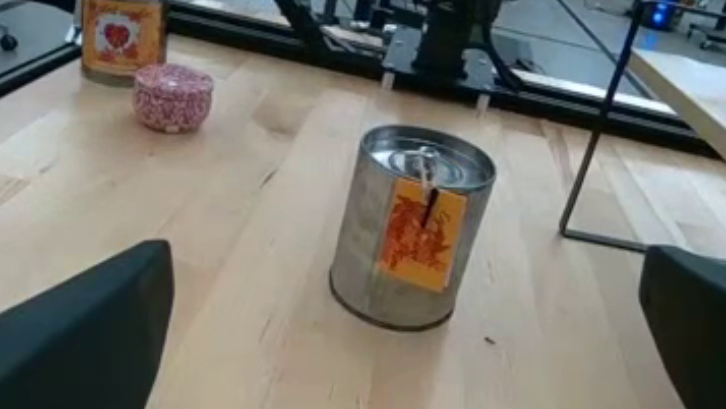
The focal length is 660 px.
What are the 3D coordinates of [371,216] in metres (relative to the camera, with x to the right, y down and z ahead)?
(0.004, 0.006, 0.346)

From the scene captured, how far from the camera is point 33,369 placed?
0.069 meters

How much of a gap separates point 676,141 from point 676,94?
43.0 cm

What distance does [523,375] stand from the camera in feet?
1.170

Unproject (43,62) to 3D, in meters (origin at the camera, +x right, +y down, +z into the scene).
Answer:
(-0.293, -0.131, 0.592)

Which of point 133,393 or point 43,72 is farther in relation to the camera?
point 43,72

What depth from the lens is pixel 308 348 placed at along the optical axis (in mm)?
340

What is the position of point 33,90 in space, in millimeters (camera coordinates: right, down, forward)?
(-273, -94, 537)

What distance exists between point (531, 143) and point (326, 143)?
22.3cm

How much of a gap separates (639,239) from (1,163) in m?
0.470

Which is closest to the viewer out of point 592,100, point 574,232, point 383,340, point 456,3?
point 383,340

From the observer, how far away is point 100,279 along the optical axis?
3.51 inches

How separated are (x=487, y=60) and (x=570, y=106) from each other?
114 mm

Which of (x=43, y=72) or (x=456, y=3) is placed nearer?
(x=43, y=72)

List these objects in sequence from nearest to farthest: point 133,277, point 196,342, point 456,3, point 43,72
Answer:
point 133,277 < point 196,342 < point 43,72 < point 456,3

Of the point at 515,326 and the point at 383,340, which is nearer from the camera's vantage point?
the point at 383,340

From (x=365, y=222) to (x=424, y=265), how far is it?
3.8cm

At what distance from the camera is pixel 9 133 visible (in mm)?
467

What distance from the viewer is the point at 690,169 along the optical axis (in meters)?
0.683

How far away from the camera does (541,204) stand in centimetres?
54.6

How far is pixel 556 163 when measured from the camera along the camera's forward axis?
0.626 meters

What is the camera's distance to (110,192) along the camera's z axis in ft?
1.401

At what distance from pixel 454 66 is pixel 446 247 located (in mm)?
430
